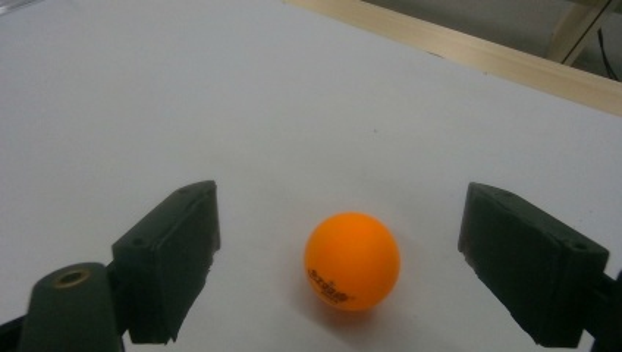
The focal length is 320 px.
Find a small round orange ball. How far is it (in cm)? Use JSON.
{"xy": [351, 260], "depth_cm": 12.1}
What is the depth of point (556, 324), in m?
0.067
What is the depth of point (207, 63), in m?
0.254
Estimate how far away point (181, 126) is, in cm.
21.0
